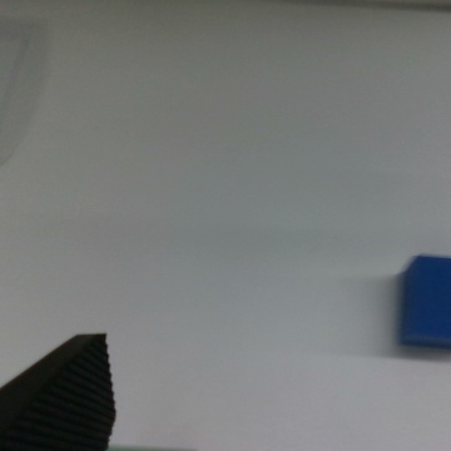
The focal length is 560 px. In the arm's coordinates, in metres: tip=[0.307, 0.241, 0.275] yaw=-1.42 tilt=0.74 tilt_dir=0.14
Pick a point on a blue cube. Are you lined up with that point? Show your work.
Blue cube: at (446, 290)
Going straight down, the gripper lands at: (281, 436)
Error right in the picture ≈ 0.102 m
Error up in the picture ≈ 0.083 m
Picture right, in the arm's axes = (cos(yaw), sin(yaw)) = (cos(-1.42), sin(-1.42)) = (0.150, -0.989)
Picture up, in the arm's axes = (-sin(yaw), cos(yaw)) = (0.989, 0.150)
Move = error right × picture right + error up × picture up = 0.102 × (0.150, -0.989) + 0.083 × (0.989, 0.150) = (0.097, -0.088) m
Target = tip + move = (0.307, 0.241) + (0.097, -0.088) = (0.404, 0.153) m
Distance to move = √(0.097² + (-0.088)²) = 0.131 m
Lined up (within 0.02 m)? 0.131 ≥ 0.02, so no
